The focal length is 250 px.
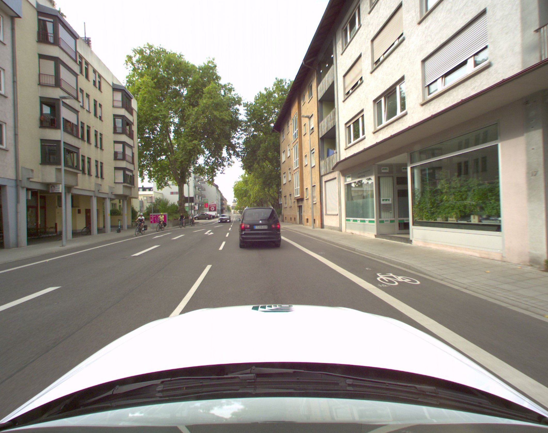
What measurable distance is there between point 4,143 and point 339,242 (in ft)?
59.2

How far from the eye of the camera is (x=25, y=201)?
46.3 feet

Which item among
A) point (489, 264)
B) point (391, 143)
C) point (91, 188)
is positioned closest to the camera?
point (489, 264)

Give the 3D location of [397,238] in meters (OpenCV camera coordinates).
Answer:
(4.95, 0.86, 10.16)

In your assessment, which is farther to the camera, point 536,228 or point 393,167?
point 393,167

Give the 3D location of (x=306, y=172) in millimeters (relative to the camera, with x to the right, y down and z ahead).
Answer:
(2893, -3950, 22392)

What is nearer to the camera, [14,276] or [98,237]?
[14,276]

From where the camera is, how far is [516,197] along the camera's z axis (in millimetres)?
5896

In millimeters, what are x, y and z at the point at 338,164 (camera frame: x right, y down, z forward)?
(3431, -2772, 13413)

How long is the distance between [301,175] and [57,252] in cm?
1829

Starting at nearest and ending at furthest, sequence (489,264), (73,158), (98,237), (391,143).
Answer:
(489,264)
(391,143)
(73,158)
(98,237)

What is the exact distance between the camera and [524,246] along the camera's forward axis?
5.81m

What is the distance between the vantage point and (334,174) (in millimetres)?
16339

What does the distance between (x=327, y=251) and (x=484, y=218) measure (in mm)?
4620

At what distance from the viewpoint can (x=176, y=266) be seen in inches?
278

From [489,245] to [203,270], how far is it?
7.42 meters

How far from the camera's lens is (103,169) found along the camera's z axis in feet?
74.2

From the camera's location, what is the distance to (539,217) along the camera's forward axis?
214 inches

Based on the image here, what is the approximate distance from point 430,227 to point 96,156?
2502cm

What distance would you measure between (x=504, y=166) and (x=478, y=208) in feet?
4.17

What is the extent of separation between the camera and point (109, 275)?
641 centimetres

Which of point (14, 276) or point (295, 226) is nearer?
point (14, 276)

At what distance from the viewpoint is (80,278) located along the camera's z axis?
6273 millimetres
